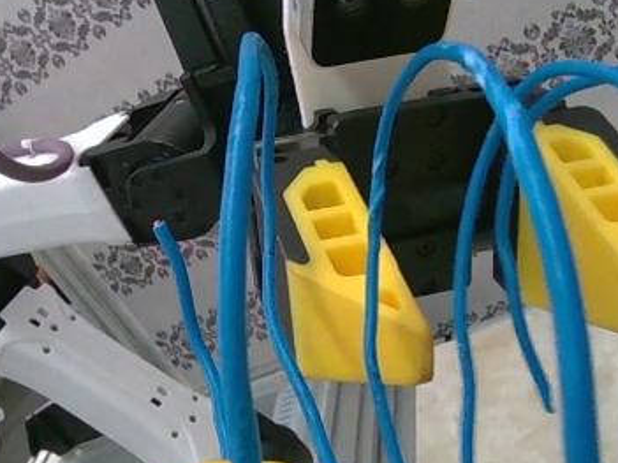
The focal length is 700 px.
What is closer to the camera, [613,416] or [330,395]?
[613,416]

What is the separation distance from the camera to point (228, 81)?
0.297m

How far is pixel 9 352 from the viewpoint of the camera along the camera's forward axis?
456mm

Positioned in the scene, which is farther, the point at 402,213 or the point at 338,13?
the point at 402,213

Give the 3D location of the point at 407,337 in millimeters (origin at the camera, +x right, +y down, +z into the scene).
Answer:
(22, 24, 158)

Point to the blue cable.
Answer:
(242, 389)

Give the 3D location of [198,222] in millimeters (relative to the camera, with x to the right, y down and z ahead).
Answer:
(-52, -4, 322)

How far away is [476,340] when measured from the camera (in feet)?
2.337

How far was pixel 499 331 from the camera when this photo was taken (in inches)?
27.69

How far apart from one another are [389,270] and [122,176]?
196 millimetres

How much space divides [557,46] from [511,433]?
34.6cm

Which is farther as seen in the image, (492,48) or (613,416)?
(492,48)

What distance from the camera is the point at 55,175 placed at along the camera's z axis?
0.345m

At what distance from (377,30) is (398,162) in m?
0.043

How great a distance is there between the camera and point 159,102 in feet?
1.201

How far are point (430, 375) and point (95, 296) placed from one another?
29.18 inches

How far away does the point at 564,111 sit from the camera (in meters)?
0.217

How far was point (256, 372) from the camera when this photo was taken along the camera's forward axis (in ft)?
2.866
